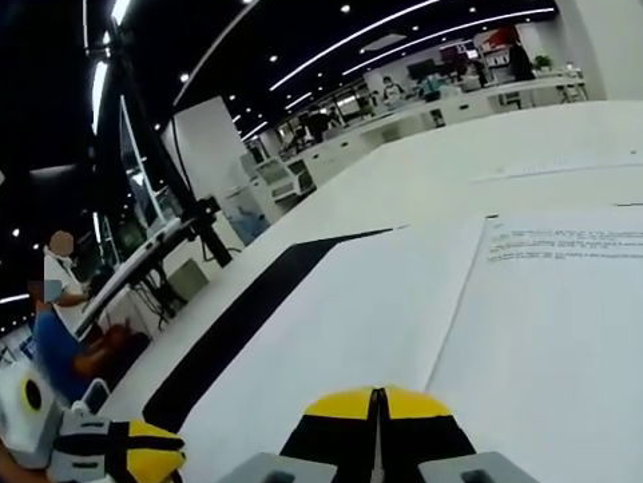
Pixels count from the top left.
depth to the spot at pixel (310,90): 552.1 centimeters
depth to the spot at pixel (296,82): 540.3 centimeters
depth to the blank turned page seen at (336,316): 20.7 centimeters
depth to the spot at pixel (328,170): 270.7 centimeters
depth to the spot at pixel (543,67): 298.2 centimeters
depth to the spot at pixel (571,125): 34.7 centimeters
